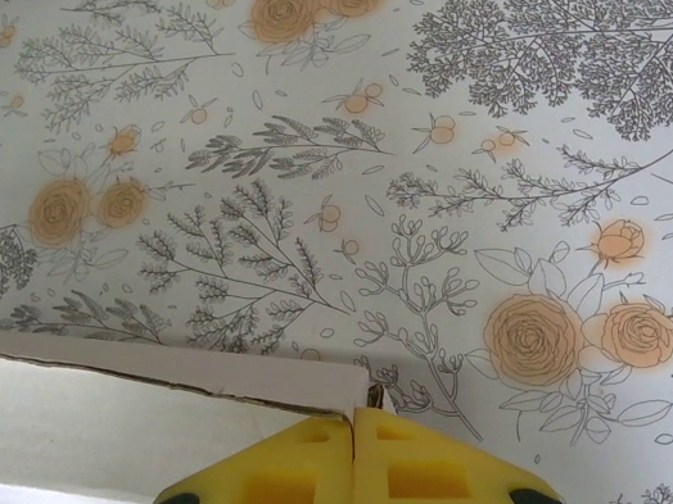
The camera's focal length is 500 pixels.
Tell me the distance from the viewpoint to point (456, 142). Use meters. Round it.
I'd estimate 0.24 meters.

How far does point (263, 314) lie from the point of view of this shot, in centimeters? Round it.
Looks like 24 centimeters.

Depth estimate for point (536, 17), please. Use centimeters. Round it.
About 24 centimeters.

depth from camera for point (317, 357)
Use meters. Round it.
The camera is 0.23 meters from point (317, 357).

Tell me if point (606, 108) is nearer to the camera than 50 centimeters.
Yes.

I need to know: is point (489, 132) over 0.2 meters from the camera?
Yes.

